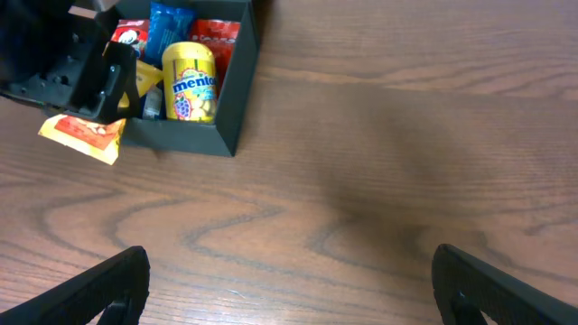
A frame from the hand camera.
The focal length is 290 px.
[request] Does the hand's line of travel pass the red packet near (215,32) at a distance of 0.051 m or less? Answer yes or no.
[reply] no
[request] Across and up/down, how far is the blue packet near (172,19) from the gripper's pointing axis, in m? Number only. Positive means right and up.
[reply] -0.146, 0.082
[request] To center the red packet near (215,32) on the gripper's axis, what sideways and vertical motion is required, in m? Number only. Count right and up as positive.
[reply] -0.096, 0.065
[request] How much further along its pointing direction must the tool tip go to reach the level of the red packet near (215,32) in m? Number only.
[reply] 0.347
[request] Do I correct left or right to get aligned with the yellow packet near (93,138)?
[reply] left
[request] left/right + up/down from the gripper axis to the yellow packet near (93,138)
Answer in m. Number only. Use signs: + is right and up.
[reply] -0.182, -0.023
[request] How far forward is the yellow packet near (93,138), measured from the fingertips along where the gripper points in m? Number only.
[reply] 0.184
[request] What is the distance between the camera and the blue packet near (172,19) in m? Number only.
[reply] 0.365
